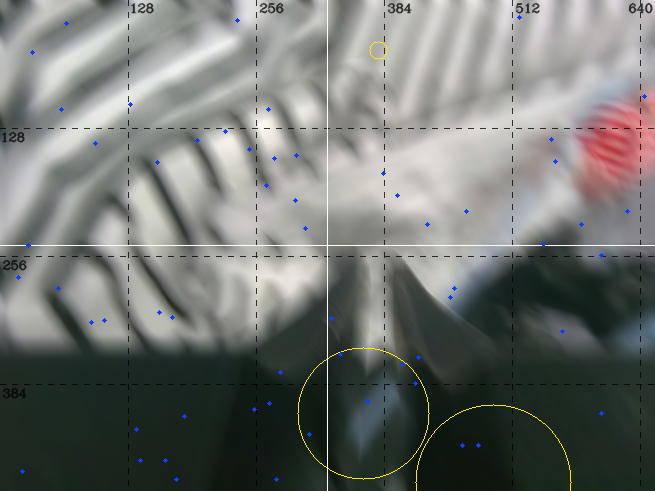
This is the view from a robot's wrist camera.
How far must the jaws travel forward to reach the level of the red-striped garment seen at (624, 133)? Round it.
It's 7 inches.
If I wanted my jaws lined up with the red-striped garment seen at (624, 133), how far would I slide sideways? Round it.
That's 7 inches to the right.
